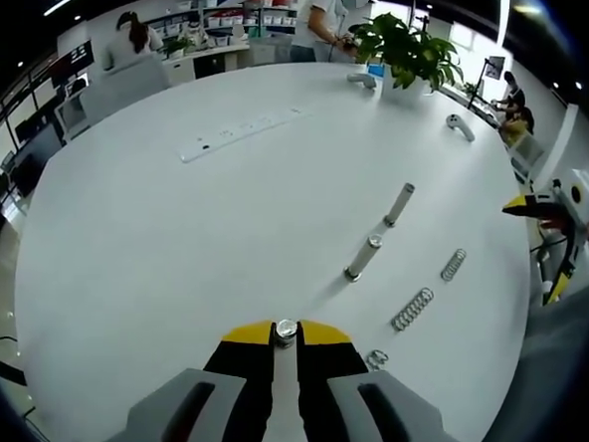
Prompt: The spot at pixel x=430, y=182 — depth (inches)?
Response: Approximately 11.6 in.

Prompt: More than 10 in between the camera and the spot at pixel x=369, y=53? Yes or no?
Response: Yes.

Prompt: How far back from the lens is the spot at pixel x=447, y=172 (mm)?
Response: Approximately 327 mm.

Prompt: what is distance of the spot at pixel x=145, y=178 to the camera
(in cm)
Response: Approximately 25.6 cm.

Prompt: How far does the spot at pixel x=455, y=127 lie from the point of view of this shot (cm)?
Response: Approximately 55.0 cm.

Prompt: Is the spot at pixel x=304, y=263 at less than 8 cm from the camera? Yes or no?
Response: No.

